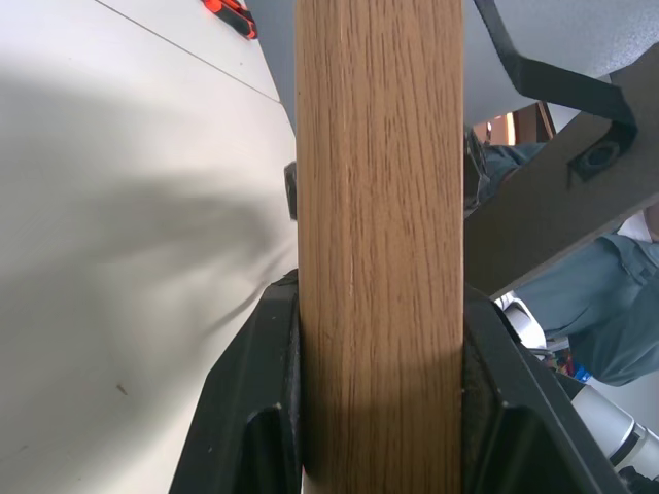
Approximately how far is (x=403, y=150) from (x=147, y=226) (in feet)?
0.649

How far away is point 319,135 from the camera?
7.1cm

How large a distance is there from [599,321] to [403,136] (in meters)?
1.062

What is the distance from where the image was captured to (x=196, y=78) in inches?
13.96

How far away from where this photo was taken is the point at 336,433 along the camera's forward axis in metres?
0.066

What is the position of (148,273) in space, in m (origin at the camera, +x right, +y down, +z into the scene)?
(-0.098, 0.013, 0.219)

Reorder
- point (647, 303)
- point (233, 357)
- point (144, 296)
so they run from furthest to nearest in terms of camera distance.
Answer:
point (647, 303) > point (144, 296) > point (233, 357)

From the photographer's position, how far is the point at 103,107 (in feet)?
0.759

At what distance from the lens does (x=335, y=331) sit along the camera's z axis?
0.218ft

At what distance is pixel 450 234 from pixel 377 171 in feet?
0.054

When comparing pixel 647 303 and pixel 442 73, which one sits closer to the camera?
pixel 442 73

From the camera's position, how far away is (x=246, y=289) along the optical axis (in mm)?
307

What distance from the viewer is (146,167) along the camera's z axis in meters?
0.248

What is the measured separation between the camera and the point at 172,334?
0.722 feet

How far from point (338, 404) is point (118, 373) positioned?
0.152 metres

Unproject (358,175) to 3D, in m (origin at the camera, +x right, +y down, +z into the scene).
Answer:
(0.005, -0.012, 0.069)

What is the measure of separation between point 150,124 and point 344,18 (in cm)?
23.6

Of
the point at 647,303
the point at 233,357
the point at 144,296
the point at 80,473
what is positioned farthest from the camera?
the point at 647,303

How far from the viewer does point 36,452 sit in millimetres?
139

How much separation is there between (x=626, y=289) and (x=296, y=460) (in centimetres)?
108.9

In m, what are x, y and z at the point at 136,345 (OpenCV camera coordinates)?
(-0.093, 0.047, 0.195)

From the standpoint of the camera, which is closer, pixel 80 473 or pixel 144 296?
pixel 80 473
